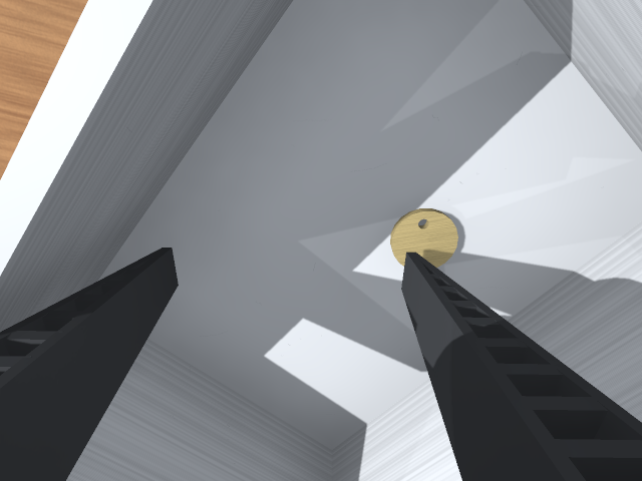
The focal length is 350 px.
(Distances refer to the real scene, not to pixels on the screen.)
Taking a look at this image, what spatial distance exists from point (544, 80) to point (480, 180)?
0.119 ft

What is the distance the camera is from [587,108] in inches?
4.58

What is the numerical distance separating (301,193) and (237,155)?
0.027 meters

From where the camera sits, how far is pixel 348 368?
16.4cm

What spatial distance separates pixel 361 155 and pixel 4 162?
13.4 cm

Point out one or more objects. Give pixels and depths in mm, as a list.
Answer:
- key (424,236): 132 mm
- bin (312,208): 133 mm

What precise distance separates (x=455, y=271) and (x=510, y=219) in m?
0.028

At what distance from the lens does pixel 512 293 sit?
146 millimetres

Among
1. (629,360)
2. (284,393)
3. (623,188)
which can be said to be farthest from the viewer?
(284,393)

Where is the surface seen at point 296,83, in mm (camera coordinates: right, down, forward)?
(-8, -52, 115)

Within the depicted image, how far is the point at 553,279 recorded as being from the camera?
143 millimetres

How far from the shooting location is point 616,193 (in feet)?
0.419

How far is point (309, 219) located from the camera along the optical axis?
13.4 cm

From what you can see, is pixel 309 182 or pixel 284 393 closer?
pixel 309 182

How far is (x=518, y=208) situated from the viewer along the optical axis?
0.430ft

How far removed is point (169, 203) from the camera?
0.436 feet

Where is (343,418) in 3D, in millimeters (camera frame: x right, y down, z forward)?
(12, 91, 178)

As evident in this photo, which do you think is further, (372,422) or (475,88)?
(372,422)
